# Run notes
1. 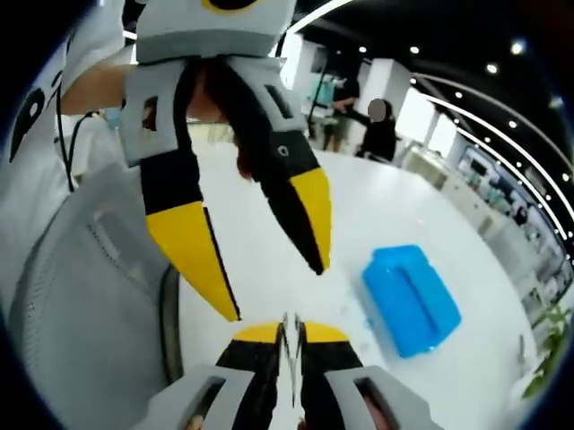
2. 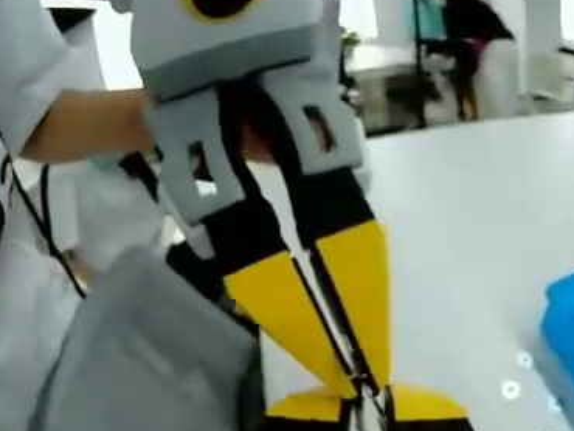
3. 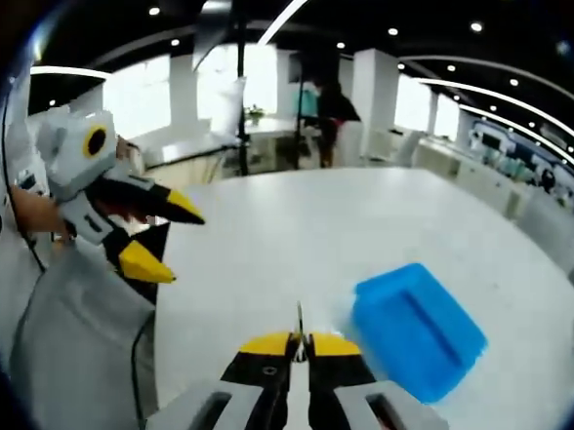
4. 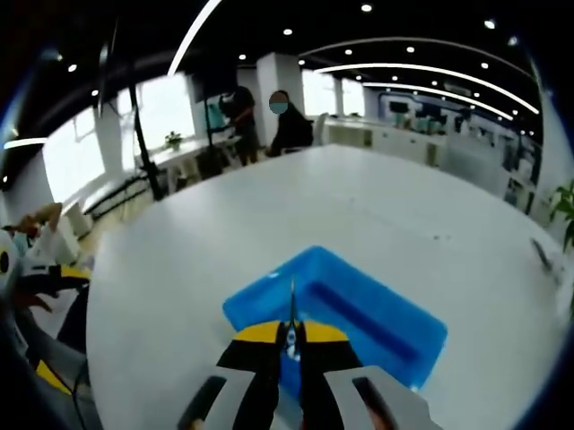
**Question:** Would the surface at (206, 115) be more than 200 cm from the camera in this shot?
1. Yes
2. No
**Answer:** 2.

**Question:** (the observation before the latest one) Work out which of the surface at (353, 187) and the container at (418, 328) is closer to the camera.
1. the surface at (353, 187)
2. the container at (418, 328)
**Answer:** 2.

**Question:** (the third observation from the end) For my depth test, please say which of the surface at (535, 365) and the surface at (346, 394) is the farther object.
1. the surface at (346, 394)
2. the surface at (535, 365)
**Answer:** 2.

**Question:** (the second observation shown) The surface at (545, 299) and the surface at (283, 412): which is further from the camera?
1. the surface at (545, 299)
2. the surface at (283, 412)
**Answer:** 1.

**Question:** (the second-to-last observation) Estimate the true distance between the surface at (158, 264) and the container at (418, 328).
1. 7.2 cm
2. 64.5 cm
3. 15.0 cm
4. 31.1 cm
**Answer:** 4.

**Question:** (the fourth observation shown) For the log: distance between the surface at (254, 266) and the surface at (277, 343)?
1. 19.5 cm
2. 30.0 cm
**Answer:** 1.

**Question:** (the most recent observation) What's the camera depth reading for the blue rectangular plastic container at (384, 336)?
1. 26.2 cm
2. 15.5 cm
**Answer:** 2.

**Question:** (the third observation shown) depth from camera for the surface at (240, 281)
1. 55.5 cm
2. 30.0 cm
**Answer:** 2.

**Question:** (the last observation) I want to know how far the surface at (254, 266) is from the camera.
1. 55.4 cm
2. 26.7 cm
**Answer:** 2.

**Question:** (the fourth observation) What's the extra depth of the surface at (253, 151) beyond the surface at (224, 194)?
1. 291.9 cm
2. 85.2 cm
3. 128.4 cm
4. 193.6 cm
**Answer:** 4.

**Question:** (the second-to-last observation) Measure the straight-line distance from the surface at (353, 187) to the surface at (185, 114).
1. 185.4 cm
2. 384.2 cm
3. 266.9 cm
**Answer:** 2.

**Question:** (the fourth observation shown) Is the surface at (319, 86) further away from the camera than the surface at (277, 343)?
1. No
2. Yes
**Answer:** 2.

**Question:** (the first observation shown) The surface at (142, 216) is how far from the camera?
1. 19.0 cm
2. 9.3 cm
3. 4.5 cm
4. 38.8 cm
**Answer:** 1.

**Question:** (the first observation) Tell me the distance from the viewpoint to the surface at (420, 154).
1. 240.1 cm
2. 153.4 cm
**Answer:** 1.

